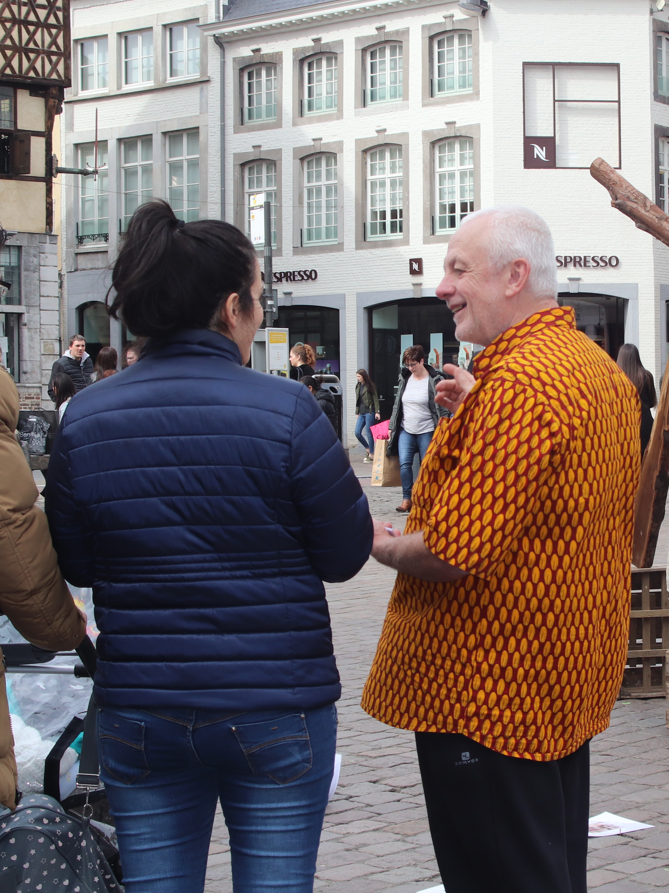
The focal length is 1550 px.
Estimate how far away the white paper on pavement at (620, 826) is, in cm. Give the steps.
Endpoints: (588, 833), (653, 826)
True size ≈ 21.4 cm
Apparent size = √((653 - 588)² + (833 - 826)²) = 65 px
Depth = focal length · true size / apparent size = 1550 · 21.4 / 65 = 510.3 cm
